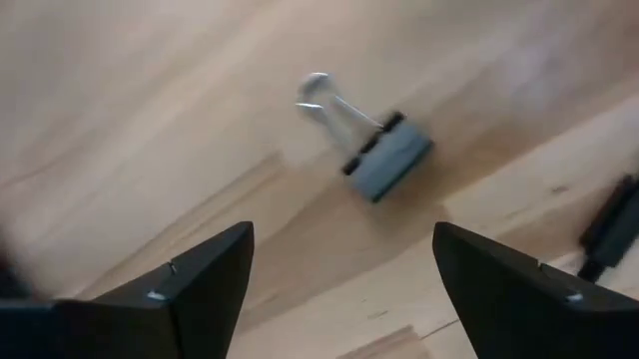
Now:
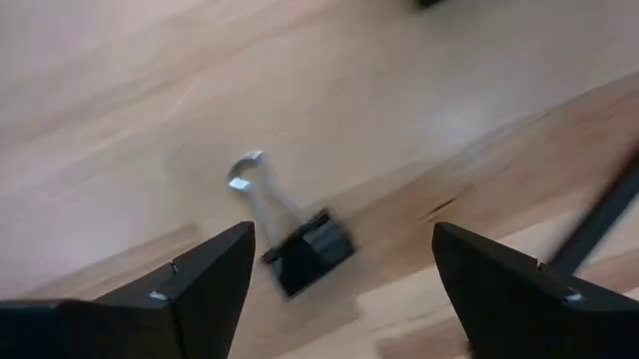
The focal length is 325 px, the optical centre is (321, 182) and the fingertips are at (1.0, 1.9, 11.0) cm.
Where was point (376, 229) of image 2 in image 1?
[453, 125]
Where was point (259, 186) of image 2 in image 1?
[328, 103]
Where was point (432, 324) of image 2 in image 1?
[531, 220]
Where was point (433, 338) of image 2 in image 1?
[535, 235]
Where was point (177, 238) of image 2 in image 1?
[262, 170]
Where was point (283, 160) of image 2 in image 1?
[346, 73]
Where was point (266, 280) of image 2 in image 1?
[348, 192]
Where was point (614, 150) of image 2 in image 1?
out of view
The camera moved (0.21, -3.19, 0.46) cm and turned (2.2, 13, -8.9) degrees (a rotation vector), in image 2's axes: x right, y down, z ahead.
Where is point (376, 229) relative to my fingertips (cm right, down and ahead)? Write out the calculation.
Same point in image 1: (453, 125)
Lens distortion: small
With the camera's turn undone = (453, 125) rotated by (-2.2, -13, 8.9) degrees = (379, 155)
Shift in y = 155 - 229 = -74 px
Pixels from centre = 155 - 182 = -27 px
Depth = (focal length · move down - pixels from centre · move ahead) / shift = (325 · (-3.19) - (-27) · 0.46) / (-74) = (-1036.75 - (-12.42)) / (-74) = -1024.33 / (-74) = 13.8 cm
Right of the camera = (x - centre x) · depth / focal length = (376 - 321) · 13.8 / 325 = 2.3 cm
Down from the camera = (y - centre y) · depth / focal length = (229 - 182) · 13.8 / 325 = 2.0 cm
Offset = (right, down, depth) - fingertips = (2.3, 2.0, 13.8) - (1.0, 1.9, 11.0) = (1.3, 0.1, 2.8) cm
Is that point where the fingertips would close? no
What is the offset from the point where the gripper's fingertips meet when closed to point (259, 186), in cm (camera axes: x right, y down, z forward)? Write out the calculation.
Same point in image 1: (328, 103)
Lens distortion: small
With the camera's turn undone = (328, 103) rotated by (-2.2, -13, 8.9) degrees = (265, 111)
Shift in y = 111 - 186 = -75 px
Pixels from centre = 111 - 182 = -71 px
Depth = (focal length · move down - pixels from centre · move ahead) / shift = (325 · (-3.19) - (-71) · 0.46) / (-75) = (-1036.75 - (-32.66)) / (-75) = -1004.09 / (-75) = 13.4 cm
Right of the camera = (x - centre x) · depth / focal length = (259 - 321) · 13.4 / 325 = -2.6 cm
Down from the camera = (y - centre y) · depth / focal length = (186 - 182) · 13.4 / 325 = 0.2 cm
Offset = (right, down, depth) - fingertips = (-2.6, 0.2, 13.4) - (1.0, 1.9, 11.0) = (-3.6, -1.7, 2.4) cm
Is that point where the fingertips would close? no
